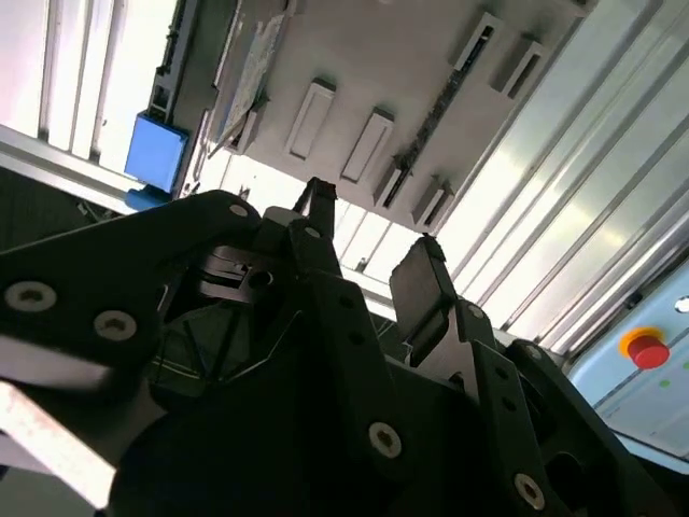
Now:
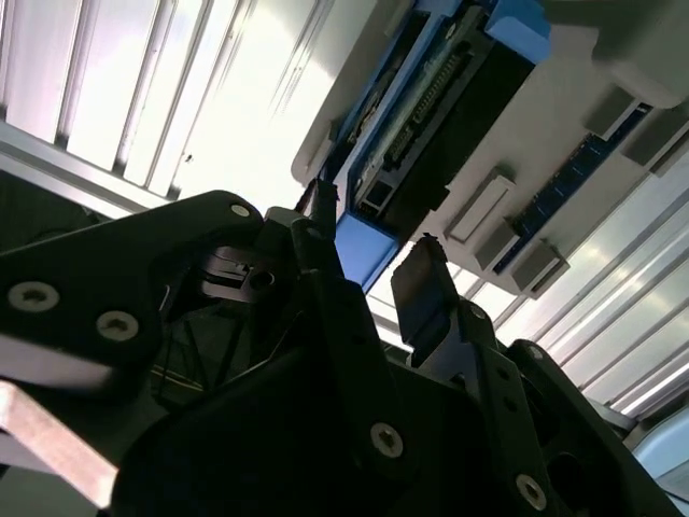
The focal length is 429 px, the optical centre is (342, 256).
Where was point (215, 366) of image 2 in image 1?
[214, 356]
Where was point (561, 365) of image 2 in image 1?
[482, 304]
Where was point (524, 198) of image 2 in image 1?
[406, 136]
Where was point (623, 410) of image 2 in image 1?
[553, 347]
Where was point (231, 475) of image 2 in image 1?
on the gripper
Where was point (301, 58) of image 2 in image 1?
hidden
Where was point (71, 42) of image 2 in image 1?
out of view
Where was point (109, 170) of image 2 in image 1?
[34, 137]
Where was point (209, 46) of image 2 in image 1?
[101, 15]
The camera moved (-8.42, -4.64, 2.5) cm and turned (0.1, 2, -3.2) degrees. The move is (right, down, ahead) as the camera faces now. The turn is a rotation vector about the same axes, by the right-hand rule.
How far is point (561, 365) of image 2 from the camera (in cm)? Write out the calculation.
Match in image 1: (482, 304)
Lens distortion: small
With the camera's turn undone = (482, 304) rotated by (-0.1, -2, 3.2) degrees = (463, 311)
Parallax in x = 463 − 561 = -98 px
Pixels from centre = 463 − 342 = 121 px
Depth = (focal length × move right − pixels from centre × move ahead) / parallax = (429 × (-8.42) − 121 × 2.5) / (-98) = (-3612.18 − 302.5) / (-98) = -3914.68 / (-98) = 39.9 cm
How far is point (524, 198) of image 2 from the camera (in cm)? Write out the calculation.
Match in image 1: (406, 136)
Lens distortion: small
With the camera's turn undone = (406, 136) rotated by (-0.1, -2, 3.2) degrees = (397, 141)
Parallax in x = 397 − 524 = -127 px
Pixels from centre = 397 − 342 = 55 px
Depth = (focal length × move right − pixels from centre × move ahead) / parallax = (429 × (-8.42) − 55 × 2.5) / (-127) = (-3612.18 − 137.5) / (-127) = -3749.68 / (-127) = 29.5 cm
